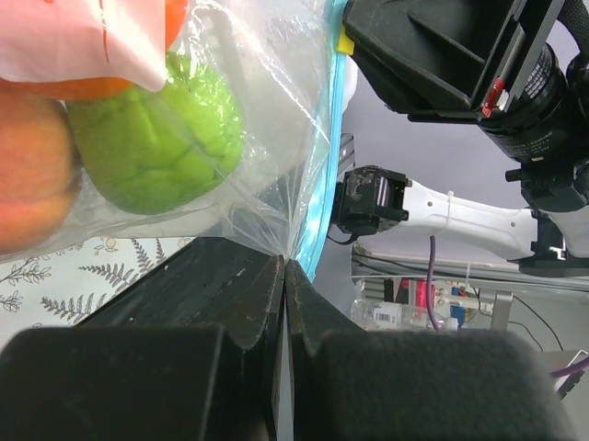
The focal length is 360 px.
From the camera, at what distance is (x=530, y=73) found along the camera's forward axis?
0.186m

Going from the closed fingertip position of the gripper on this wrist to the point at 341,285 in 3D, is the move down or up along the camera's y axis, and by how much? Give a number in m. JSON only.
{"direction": "down", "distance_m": 0.112}

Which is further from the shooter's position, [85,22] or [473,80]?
[473,80]

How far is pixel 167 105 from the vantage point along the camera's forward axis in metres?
0.125

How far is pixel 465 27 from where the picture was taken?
184 millimetres

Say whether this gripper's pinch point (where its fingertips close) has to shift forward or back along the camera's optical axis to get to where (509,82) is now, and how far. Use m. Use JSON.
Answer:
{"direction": "forward", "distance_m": 0.035}

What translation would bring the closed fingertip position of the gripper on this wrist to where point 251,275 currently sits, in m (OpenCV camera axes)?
(-0.041, 0.043, 0.280)

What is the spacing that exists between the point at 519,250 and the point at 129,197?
1.644 feet

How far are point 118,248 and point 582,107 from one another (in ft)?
1.073

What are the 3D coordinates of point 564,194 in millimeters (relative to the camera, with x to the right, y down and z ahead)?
(210, -22, 269)

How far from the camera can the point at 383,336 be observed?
0.110ft

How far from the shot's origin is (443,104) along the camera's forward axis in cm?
18.9

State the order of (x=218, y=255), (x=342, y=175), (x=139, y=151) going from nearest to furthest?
(x=139, y=151), (x=218, y=255), (x=342, y=175)

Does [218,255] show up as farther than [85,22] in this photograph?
Yes

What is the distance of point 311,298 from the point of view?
99 millimetres

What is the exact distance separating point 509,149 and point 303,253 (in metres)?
0.206

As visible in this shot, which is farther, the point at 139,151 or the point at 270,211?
the point at 270,211

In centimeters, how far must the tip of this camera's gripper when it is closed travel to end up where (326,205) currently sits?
3.2

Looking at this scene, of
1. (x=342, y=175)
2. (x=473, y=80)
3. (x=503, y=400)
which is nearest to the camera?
(x=503, y=400)

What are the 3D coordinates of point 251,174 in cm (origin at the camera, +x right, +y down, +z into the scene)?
(-1.5, -2.1, 15.0)

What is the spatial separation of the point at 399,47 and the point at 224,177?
104mm

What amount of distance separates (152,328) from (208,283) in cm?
33.5

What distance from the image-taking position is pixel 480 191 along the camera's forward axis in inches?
28.11

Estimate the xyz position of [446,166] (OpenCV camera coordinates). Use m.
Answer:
(0.318, -0.114, 0.716)

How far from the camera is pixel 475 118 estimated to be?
0.191 m

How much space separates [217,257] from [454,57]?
0.272m

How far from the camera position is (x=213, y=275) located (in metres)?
0.364
